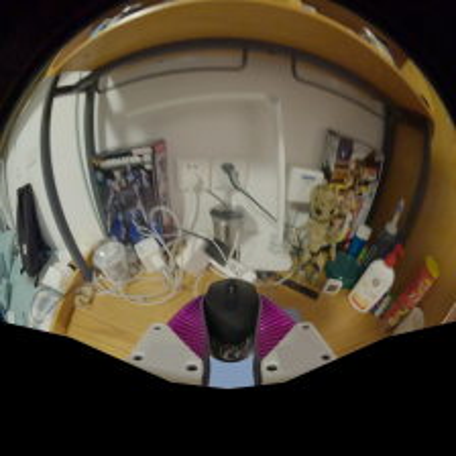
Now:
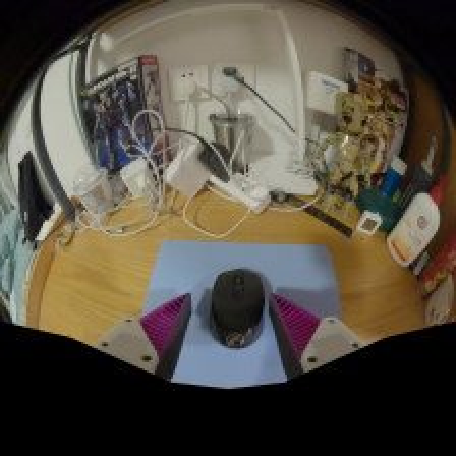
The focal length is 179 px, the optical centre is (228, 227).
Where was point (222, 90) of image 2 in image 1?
[220, 184]
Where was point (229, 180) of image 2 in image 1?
[225, 265]
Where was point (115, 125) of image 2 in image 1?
[129, 205]
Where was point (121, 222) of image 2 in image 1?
[141, 293]
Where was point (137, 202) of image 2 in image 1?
[151, 276]
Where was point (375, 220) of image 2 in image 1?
[337, 285]
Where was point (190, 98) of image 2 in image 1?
[193, 189]
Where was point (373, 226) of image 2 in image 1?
[336, 288]
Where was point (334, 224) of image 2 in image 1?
[304, 292]
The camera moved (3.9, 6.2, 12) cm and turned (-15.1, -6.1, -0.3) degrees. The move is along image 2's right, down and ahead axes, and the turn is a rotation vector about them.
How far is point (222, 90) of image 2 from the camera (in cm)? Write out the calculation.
Match in image 1: (220, 184)
Lens distortion: too large to triangulate
Depth by eye ≈ 29.4 cm
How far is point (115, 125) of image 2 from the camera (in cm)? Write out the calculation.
Match in image 1: (129, 205)
Lens distortion: too large to triangulate
Depth by eye ≈ 28.0 cm
